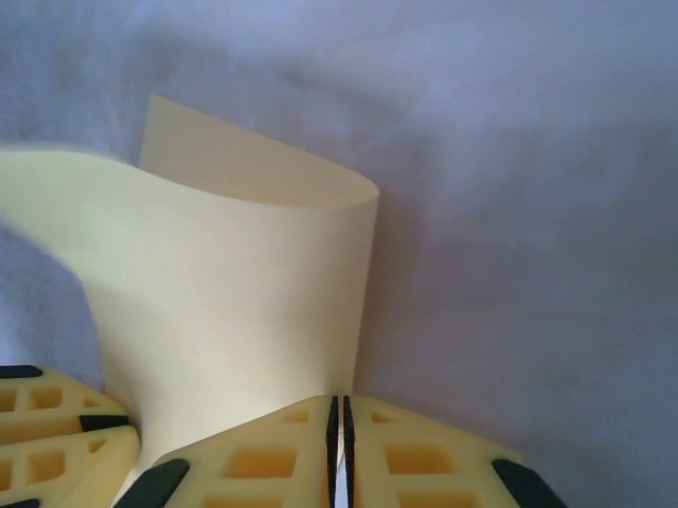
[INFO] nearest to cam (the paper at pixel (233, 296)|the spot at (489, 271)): the spot at (489, 271)
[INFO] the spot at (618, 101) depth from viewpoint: 2.6 inches
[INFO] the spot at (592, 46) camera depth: 2.7 inches
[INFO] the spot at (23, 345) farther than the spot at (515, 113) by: 4.8 inches
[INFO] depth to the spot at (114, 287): 5.9 inches
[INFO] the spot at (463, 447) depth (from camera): 2.6 inches
